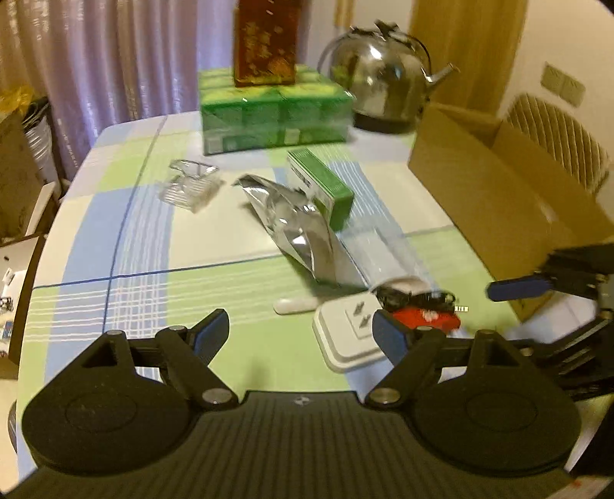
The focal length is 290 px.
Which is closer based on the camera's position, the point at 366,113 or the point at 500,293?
the point at 500,293

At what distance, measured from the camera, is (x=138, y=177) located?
1.290ft

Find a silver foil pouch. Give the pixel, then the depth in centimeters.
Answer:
(296, 230), 27.8 centimeters

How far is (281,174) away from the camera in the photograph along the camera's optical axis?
1.392 feet

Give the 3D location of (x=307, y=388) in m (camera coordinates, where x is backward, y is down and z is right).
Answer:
(-0.219, 0.121, 0.004)

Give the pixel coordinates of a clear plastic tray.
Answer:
[190, 184]

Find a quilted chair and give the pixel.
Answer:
(557, 142)

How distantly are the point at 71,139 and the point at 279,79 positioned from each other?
136.0 cm

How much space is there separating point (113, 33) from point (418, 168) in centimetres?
135.9

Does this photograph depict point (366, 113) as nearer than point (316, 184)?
No

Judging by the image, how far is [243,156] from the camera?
0.451 meters

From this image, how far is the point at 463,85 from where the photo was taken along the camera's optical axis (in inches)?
28.05

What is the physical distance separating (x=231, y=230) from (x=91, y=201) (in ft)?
0.795

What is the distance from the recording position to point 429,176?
0.425 meters

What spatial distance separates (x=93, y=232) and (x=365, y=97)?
552 millimetres

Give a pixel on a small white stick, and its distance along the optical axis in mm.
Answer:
[296, 306], 274 mm

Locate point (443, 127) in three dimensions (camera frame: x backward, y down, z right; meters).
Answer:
(-0.366, -0.175, 0.211)

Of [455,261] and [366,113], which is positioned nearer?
[455,261]

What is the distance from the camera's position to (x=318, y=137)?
48.9 cm

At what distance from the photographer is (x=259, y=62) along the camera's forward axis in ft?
1.326

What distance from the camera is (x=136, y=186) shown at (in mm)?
379

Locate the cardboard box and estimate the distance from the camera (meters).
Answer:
(499, 196), 0.289 meters

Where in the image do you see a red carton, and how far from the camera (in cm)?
(267, 42), 37.9 cm
